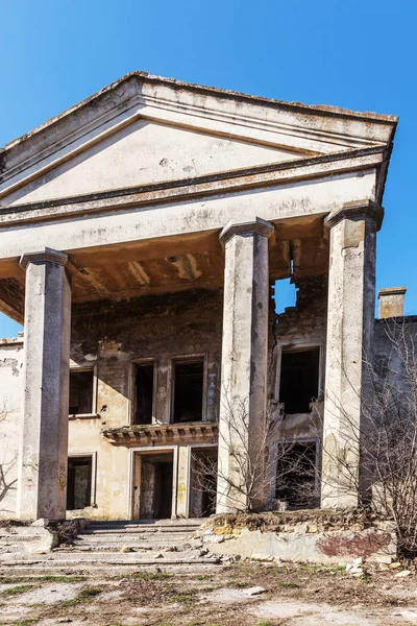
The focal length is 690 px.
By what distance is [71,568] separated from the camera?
36.7 feet

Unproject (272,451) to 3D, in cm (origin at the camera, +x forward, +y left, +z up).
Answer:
(1872, -175, -376)

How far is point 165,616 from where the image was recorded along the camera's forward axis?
780cm

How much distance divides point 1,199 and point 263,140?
6890 mm

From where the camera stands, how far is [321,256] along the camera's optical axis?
18359 millimetres

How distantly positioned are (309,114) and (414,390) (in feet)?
23.0

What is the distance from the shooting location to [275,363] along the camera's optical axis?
1955 cm

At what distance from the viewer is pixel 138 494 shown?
2025 cm

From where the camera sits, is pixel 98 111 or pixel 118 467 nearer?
pixel 98 111

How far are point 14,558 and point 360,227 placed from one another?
9.20 m

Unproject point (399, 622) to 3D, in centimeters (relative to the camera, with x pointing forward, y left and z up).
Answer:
(712, -198, -321)

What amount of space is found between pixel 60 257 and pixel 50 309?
4.50ft

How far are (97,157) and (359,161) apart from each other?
21.2 feet

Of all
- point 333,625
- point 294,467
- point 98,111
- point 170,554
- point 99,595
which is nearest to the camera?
point 333,625

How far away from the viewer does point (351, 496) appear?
12.6m

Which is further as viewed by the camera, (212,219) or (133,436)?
(133,436)

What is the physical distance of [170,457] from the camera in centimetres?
2102

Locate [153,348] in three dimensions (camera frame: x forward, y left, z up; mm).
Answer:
(20922, 1667, -1095)

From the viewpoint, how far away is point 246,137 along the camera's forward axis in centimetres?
1563

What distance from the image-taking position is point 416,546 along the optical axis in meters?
10.6

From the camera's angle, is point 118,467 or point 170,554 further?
point 118,467

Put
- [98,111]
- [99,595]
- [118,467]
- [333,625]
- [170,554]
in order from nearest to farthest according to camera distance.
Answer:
[333,625]
[99,595]
[170,554]
[98,111]
[118,467]

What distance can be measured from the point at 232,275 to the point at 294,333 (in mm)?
5456
